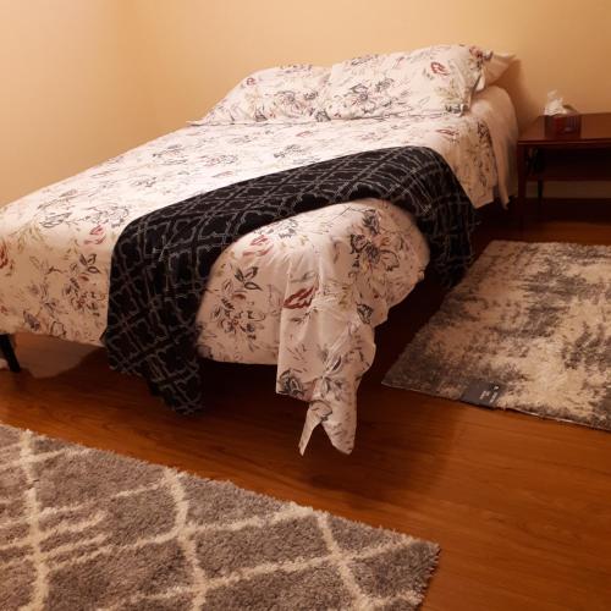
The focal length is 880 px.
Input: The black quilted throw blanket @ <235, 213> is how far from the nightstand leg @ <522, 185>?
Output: about 161 centimetres
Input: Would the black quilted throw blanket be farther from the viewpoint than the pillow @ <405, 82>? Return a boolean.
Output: false
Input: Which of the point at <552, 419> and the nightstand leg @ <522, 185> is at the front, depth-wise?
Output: the point at <552, 419>
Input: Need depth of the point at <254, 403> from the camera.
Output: about 302 centimetres
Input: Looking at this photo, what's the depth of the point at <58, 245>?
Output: about 292 centimetres
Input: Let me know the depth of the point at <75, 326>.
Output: about 302 centimetres
